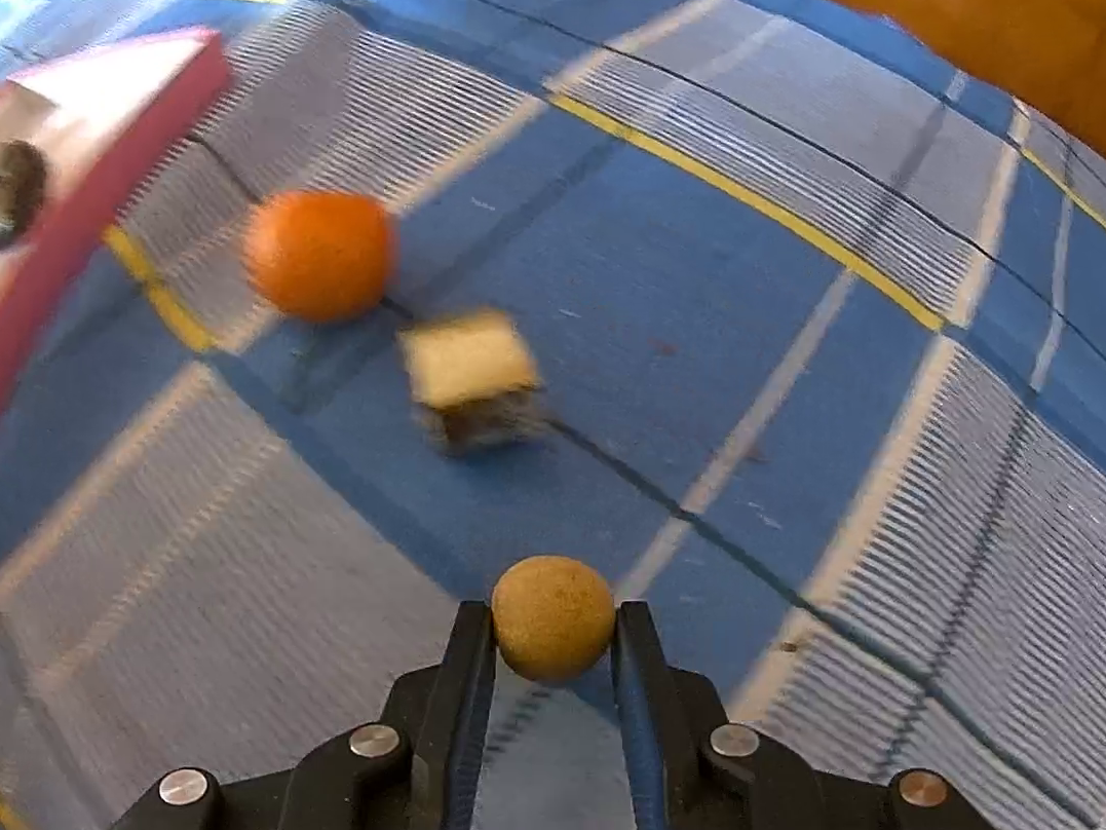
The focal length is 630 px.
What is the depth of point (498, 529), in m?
0.151
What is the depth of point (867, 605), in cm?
14.2
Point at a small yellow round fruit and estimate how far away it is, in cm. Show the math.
Pixel: (550, 603)
Opposite edges: (553, 556), (553, 681)
Size in the image = 681 - 556 = 125 px
Physical size ≈ 2.3 cm
Distance from the camera = focal length × physical size / size in the image = 630 × 2.3 / 125 = 11.6 cm
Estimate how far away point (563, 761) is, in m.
0.127
